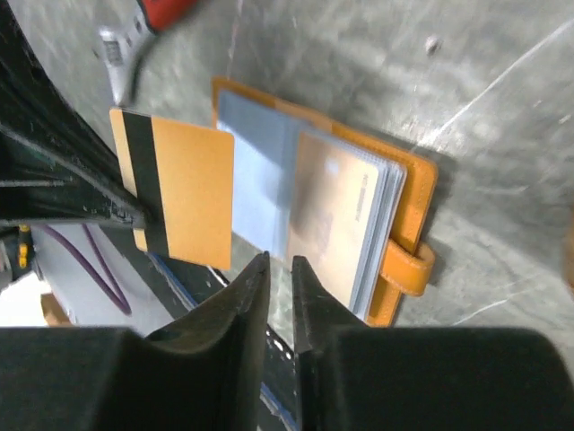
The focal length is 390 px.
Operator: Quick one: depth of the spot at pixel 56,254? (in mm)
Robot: 754 mm
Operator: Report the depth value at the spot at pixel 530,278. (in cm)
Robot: 15.5 cm
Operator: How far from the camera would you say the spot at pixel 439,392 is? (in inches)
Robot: 1.2 in
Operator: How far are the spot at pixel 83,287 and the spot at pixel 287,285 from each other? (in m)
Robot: 0.551 m
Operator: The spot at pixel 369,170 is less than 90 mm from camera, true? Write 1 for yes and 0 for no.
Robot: 0
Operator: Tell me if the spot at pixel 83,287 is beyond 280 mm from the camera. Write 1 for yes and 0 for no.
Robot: 1
